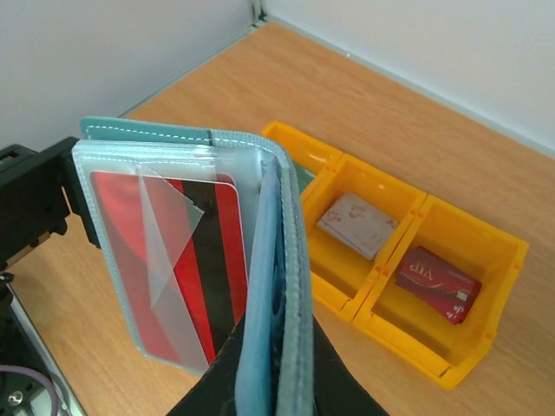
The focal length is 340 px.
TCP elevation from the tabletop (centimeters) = 34.3
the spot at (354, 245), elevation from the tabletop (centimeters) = 2.9
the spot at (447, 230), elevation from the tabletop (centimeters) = 4.9
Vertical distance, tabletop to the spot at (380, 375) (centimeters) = 0.0
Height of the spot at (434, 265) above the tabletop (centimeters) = 2.6
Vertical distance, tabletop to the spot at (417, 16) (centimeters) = 11.1
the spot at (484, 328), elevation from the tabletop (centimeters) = 7.5
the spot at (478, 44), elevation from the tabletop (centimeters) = 10.4
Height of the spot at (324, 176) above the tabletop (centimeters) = 7.8
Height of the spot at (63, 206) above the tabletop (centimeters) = 27.9
